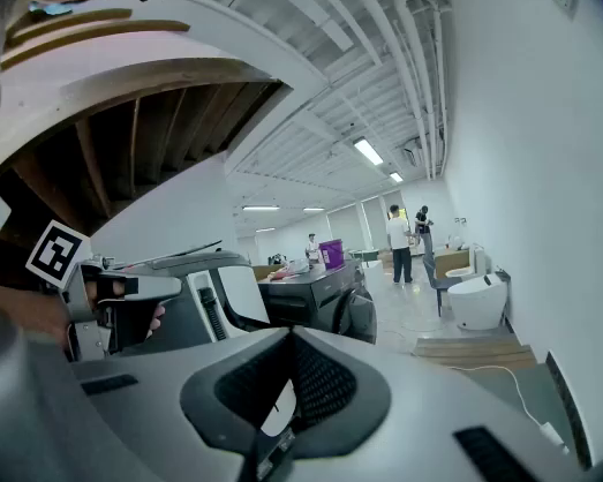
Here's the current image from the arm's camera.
If I'm looking through this camera, how far away is point (212, 147), in m?
Answer: 1.77 m or so.
depth from camera for point (158, 212)
In m, please.
Answer: The depth is 1.41 m.
Point (253, 121) or point (303, 225): which one is farther away from the camera?
Answer: Looks like point (303, 225).
